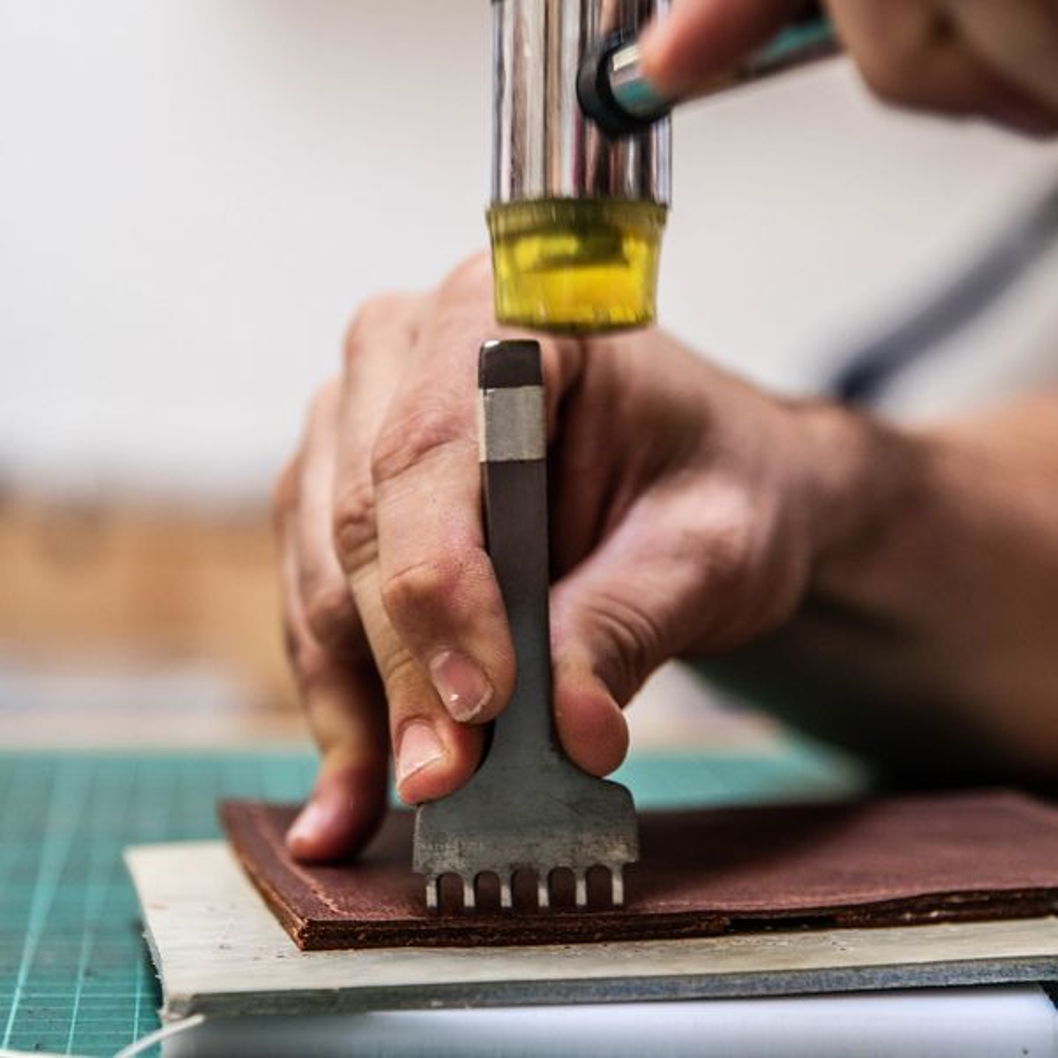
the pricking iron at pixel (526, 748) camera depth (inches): 18.9
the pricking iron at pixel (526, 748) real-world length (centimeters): 10.3
